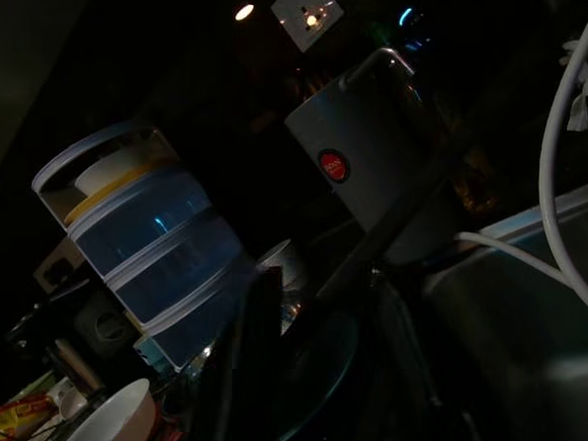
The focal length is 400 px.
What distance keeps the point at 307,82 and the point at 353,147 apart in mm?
207

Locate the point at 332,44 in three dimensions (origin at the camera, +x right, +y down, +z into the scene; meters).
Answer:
(0.056, -0.258, 0.579)

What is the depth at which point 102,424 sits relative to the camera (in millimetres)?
552

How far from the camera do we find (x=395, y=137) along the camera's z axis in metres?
0.473

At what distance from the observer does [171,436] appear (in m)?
0.476

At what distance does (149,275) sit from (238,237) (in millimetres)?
180

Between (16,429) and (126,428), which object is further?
(16,429)

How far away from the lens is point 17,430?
3.025 ft

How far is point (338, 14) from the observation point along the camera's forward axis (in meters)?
0.558

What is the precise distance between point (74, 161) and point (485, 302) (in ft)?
2.090

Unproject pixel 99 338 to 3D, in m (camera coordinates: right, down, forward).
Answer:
(-0.419, 0.253, 0.852)

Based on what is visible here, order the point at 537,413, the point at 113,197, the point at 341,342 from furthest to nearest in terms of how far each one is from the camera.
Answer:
the point at 113,197, the point at 537,413, the point at 341,342

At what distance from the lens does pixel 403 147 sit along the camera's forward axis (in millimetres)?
476

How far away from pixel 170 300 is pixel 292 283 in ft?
0.681

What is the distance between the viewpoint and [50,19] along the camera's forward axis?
0.693 meters

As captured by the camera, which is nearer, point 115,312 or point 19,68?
point 19,68

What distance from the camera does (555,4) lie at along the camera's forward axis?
0.416m

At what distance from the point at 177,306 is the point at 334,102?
41.3 cm

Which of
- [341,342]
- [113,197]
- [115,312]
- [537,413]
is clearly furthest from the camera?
[115,312]

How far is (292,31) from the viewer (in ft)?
1.957

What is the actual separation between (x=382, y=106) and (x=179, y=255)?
15.80 inches

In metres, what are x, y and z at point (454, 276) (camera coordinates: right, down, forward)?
(0.198, 0.069, 0.491)

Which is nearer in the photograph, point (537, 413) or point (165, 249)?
point (537, 413)
